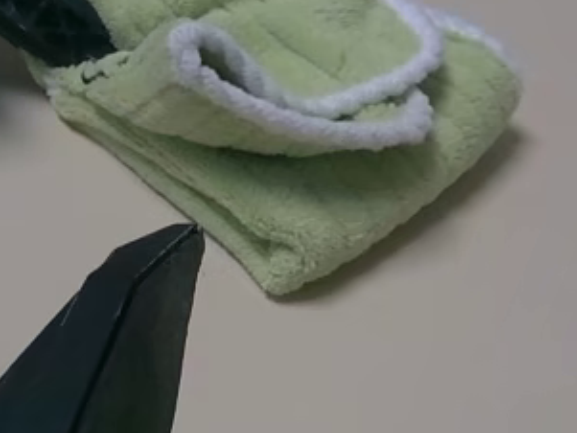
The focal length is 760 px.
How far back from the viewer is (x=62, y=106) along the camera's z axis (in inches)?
10.86

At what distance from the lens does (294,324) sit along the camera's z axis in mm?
212

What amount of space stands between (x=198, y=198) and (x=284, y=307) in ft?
0.165

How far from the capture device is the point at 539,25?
363 millimetres

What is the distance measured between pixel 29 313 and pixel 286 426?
76 mm

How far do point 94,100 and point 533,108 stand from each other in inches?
6.81

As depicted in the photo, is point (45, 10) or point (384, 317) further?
point (45, 10)

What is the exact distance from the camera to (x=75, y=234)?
232 mm

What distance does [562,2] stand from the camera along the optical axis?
38.6cm

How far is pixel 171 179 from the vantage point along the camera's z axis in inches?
9.83

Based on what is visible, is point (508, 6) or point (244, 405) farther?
point (508, 6)

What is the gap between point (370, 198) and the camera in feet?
0.804

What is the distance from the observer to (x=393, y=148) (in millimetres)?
257

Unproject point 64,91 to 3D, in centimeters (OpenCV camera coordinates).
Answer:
(-8.1, -4.6, 28.0)

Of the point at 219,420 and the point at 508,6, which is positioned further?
the point at 508,6

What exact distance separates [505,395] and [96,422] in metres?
0.141

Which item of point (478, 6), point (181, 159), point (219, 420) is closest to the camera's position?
point (219, 420)

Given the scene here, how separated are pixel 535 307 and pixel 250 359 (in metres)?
0.087

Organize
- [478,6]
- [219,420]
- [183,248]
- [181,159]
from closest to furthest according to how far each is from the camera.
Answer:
[183,248]
[219,420]
[181,159]
[478,6]

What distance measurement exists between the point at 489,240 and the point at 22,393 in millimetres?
185

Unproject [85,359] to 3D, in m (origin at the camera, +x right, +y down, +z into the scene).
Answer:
(-0.023, 0.017, 0.090)

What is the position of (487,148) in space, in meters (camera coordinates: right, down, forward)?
(0.074, -0.024, 0.273)

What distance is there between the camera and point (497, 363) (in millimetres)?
208
